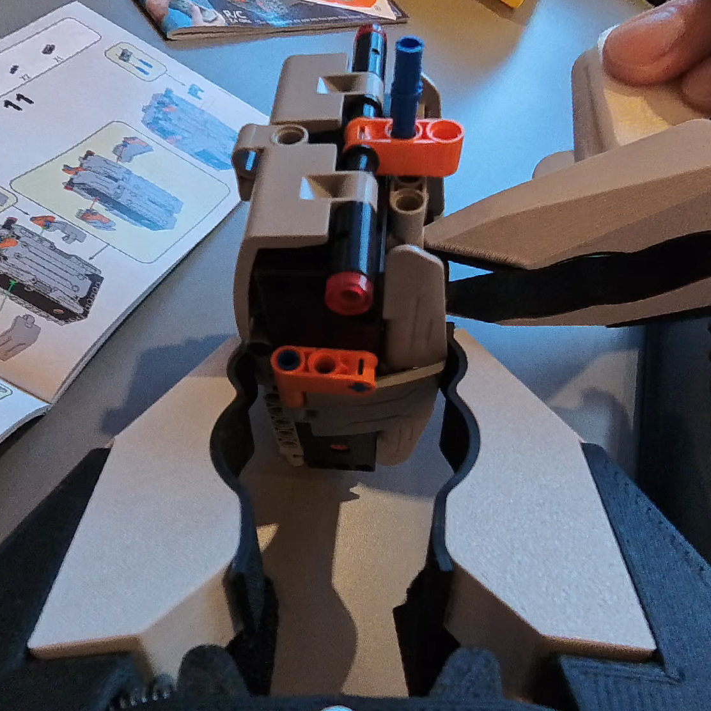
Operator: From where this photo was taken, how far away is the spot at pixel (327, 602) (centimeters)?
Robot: 16.5 centimeters.
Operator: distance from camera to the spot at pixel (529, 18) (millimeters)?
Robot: 461 millimeters.
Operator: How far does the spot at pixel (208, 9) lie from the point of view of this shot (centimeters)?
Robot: 29.5 centimeters.
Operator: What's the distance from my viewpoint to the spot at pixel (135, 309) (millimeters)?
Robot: 194 millimeters.
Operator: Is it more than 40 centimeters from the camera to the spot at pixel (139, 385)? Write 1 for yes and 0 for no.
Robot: 0
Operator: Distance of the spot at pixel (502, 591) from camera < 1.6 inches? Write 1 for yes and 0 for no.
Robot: 0
